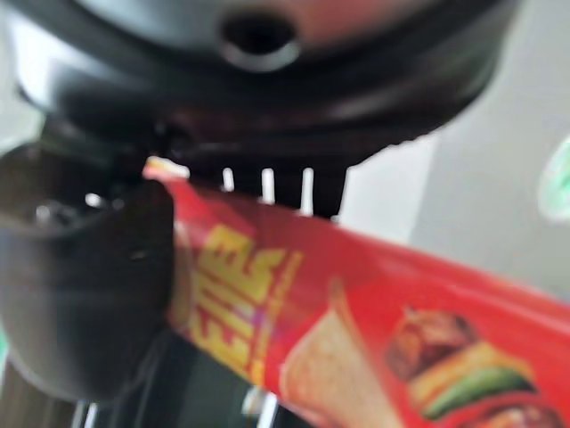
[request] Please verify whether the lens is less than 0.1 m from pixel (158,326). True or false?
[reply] True.
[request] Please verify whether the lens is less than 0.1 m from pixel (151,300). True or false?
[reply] True.
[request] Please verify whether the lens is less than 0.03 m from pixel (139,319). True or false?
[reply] False.
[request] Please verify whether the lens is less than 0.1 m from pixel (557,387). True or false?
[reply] True.
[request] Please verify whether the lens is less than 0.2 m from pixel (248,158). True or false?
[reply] True.
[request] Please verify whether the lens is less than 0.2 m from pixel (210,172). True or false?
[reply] True.
